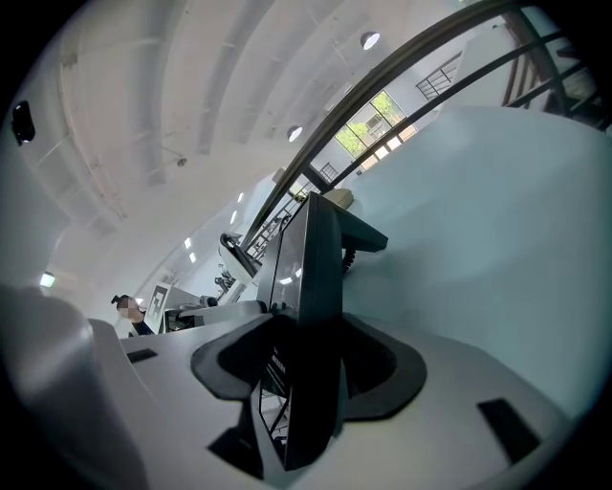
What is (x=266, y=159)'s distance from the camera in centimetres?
454.9

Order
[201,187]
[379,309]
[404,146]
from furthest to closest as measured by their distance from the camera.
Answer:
[201,187]
[404,146]
[379,309]

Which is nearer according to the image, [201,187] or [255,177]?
[201,187]

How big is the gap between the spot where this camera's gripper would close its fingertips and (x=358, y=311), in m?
0.073

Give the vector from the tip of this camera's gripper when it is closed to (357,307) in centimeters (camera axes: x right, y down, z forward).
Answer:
(6.1, 1.8, 3.9)

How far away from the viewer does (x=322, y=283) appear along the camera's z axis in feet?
0.322

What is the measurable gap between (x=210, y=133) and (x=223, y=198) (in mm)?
1748

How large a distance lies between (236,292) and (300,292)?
5.163ft

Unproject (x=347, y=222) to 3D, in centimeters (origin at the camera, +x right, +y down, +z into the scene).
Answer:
(3.6, -1.8, 12.6)

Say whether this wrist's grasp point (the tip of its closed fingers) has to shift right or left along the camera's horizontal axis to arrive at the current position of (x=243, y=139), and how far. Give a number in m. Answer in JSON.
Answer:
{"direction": "left", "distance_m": 2.050}

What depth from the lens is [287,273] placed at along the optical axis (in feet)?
0.364

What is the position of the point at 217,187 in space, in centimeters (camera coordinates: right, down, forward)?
(-234.8, -145.8, 327.2)

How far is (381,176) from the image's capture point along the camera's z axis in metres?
0.354

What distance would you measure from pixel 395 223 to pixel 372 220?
58 mm

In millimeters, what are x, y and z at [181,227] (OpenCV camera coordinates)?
(-2697, -336, 2493)

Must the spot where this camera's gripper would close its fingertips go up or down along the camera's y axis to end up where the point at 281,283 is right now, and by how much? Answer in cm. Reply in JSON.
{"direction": "up", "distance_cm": 2.0}

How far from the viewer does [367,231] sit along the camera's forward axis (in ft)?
0.445

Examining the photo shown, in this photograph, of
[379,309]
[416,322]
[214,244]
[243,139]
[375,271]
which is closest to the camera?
[416,322]

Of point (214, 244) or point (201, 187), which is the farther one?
point (214, 244)

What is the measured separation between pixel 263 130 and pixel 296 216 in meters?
5.651

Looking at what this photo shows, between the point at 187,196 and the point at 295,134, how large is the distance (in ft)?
10.850

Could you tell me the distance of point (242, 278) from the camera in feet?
4.100

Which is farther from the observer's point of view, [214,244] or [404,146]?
[214,244]

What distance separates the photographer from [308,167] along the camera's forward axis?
715 mm

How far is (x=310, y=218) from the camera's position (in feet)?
0.359

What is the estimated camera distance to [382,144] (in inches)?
19.56

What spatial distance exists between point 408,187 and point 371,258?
0.518 ft
